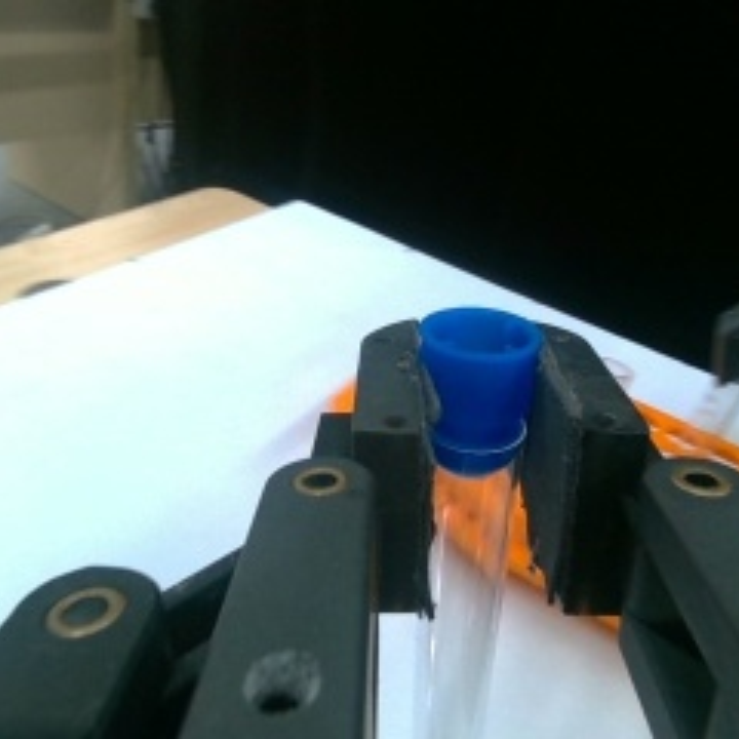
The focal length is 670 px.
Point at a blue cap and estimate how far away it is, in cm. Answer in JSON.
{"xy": [457, 331], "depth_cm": 11.2}
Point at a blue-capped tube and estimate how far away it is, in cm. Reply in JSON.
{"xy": [494, 358], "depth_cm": 9.6}
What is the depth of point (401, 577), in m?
0.084
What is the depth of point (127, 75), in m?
1.652
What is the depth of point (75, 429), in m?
0.339
